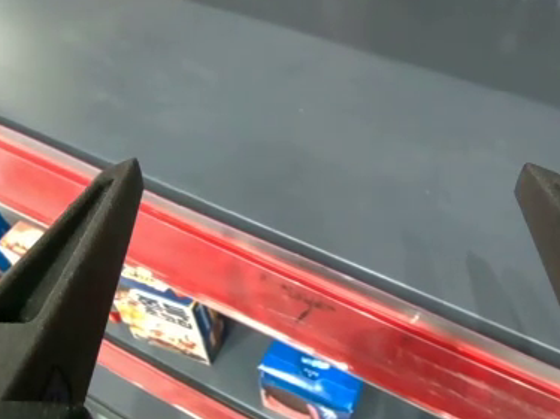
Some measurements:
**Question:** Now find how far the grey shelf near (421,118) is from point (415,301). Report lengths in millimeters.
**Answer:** 104

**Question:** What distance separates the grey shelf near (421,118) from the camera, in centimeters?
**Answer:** 25.4

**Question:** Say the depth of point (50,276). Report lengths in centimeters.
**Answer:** 8.9

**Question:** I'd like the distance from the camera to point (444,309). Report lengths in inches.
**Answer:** 7.8

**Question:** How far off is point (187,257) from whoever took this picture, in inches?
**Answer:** 9.4

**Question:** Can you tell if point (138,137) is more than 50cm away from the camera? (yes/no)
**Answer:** No

